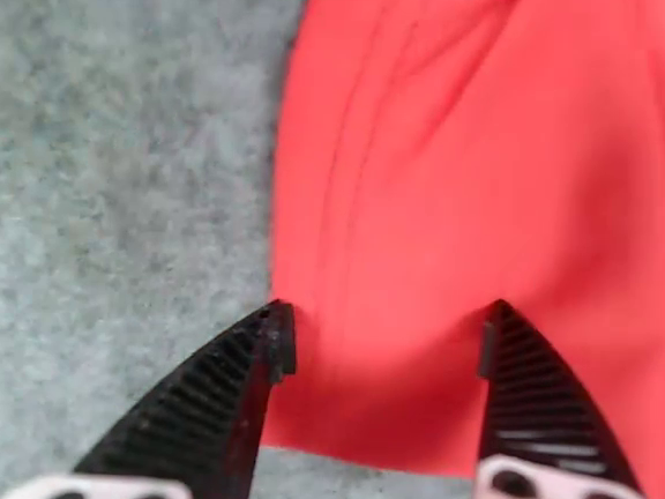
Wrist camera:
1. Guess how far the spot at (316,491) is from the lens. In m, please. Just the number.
0.153
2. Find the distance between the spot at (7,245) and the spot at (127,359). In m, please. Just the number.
0.039
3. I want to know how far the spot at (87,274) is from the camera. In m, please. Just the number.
0.121
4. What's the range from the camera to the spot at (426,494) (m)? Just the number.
0.152
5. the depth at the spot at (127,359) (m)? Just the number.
0.133
